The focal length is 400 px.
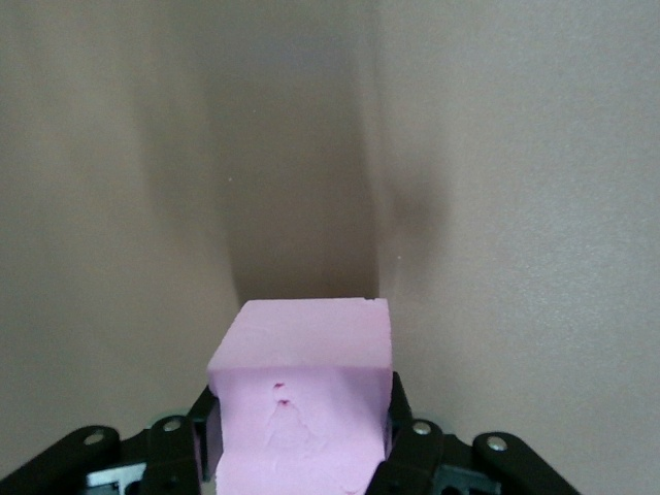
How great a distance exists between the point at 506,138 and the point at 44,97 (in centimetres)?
23.6

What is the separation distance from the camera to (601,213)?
0.529ft

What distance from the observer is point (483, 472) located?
0.102m

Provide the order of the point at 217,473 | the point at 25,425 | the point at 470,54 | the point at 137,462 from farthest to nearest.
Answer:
the point at 25,425, the point at 470,54, the point at 217,473, the point at 137,462

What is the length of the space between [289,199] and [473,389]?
13.1 cm

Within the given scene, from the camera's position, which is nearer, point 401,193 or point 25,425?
point 401,193

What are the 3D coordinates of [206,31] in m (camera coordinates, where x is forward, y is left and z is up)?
(0.182, 0.058, 0.101)

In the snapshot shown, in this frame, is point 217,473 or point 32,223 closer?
point 217,473

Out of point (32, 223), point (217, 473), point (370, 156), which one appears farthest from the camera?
point (32, 223)

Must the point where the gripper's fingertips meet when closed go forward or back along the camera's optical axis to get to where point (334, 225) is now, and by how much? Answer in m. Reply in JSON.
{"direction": "forward", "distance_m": 0.028}

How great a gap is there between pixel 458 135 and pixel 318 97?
63 mm

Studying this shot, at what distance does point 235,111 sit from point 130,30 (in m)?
0.065

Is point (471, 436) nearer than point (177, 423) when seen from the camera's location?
No

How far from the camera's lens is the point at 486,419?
0.658 feet

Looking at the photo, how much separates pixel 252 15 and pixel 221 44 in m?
0.019

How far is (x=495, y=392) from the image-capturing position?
19.5 centimetres

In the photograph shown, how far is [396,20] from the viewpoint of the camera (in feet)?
0.526

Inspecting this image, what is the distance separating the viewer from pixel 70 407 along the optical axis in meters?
0.283

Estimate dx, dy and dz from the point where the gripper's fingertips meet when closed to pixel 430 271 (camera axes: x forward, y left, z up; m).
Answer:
(0.022, -0.056, 0.053)

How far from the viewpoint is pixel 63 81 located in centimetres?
20.9

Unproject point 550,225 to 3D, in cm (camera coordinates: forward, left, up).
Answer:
(16.7, -9.1, 1.1)

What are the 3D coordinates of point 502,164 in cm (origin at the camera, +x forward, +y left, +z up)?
(16.6, -7.1, 3.6)

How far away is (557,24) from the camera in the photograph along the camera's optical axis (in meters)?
0.147

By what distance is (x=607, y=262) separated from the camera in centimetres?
16.5

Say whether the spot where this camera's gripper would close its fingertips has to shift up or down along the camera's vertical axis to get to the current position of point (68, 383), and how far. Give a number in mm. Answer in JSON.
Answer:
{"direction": "down", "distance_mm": 29}

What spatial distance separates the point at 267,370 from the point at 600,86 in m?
0.158

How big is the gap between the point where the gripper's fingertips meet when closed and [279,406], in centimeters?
4.1
